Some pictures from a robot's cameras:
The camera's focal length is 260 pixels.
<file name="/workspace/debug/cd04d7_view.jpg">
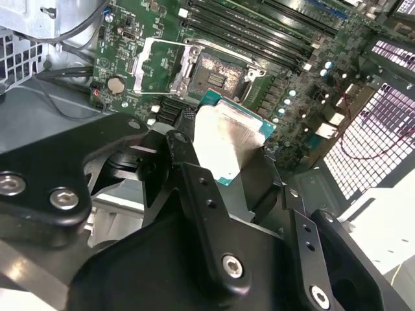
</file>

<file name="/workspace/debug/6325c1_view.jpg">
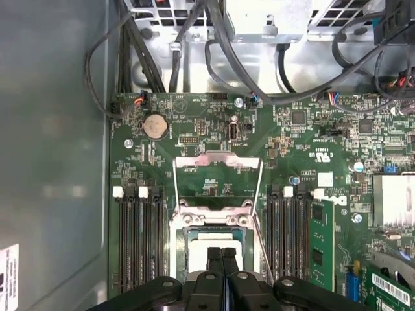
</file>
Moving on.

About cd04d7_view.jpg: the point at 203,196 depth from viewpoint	3.1 inches
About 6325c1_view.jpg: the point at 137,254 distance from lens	8.4 inches
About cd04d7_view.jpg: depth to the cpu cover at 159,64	12.0 inches
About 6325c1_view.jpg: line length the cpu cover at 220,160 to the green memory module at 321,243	3.9 inches
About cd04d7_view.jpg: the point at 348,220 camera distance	10.2 inches
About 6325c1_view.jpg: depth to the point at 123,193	8.1 inches
